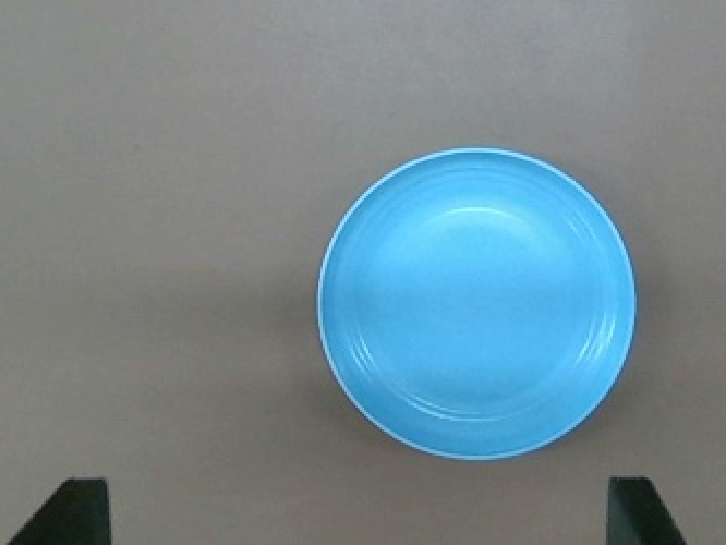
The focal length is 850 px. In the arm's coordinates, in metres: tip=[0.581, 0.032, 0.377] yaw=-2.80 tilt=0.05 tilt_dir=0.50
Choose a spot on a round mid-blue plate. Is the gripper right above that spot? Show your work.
Round mid-blue plate: pixel (478, 282)
Going straight down, the gripper lands at: (427, 218)
Gap right in the picture ≈ 0.032 m
Gap up in the picture ≈ -0.041 m
Picture right, in the arm's axes = (cos(yaw), sin(yaw)) = (cos(-2.80), sin(-2.80)) = (-0.942, -0.335)
Picture up, in the arm's axes = (-sin(yaw), cos(yaw)) = (0.335, -0.942)
Move = gap right * picture right + gap up * picture up = 0.032 * (-0.942, -0.335) + (-0.041) * (0.335, -0.942) = (-0.044, 0.028) m
Goal = tip + move = (0.581, 0.032) + (-0.044, 0.028) = (0.537, 0.060) m
Length of the move = sqrt((-0.044)^2 + 0.028^2) = 0.052 m
Lined up (within 0.02 m)? 0.052 >= 0.02, so no
